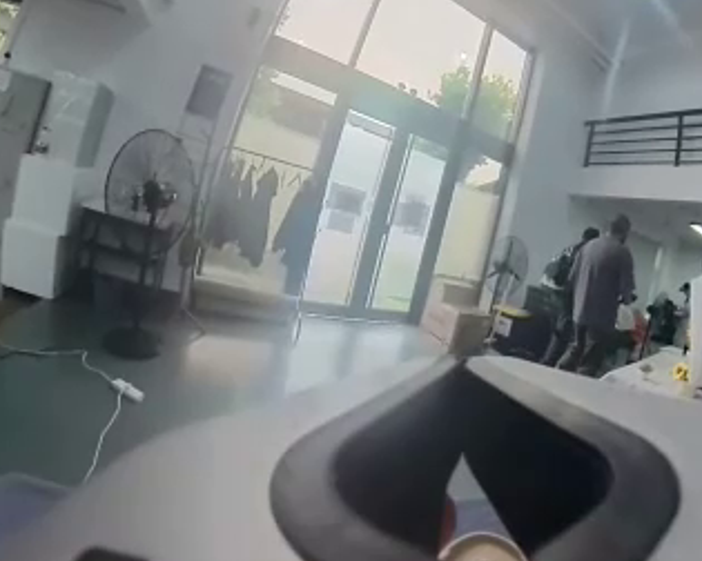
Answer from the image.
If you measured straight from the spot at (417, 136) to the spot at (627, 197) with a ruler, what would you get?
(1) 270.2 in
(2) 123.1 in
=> 2
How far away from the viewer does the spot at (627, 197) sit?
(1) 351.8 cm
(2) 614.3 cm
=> 1
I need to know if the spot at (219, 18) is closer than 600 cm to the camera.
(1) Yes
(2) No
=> 1
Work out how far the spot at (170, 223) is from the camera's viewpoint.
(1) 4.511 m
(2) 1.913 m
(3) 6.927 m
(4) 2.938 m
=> 4
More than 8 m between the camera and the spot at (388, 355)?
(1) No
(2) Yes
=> 1
